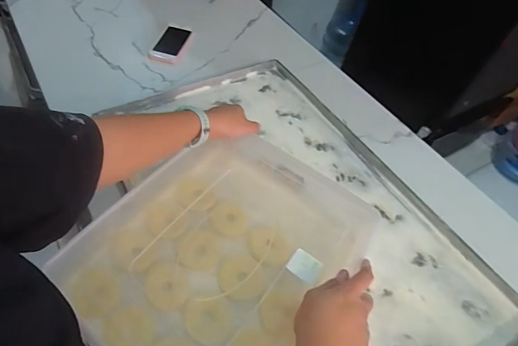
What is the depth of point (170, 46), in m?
0.860
